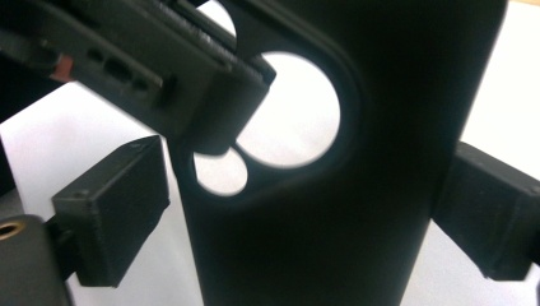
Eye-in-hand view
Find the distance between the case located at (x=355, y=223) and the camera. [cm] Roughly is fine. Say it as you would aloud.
Eight centimetres.
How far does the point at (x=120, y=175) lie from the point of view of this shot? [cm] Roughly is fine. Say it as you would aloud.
Seven centimetres.
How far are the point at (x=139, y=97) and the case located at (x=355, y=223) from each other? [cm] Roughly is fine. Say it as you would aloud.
Seven centimetres.
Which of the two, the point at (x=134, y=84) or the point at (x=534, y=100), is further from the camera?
The point at (x=534, y=100).
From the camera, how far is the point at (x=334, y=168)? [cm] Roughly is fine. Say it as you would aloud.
Seven centimetres.
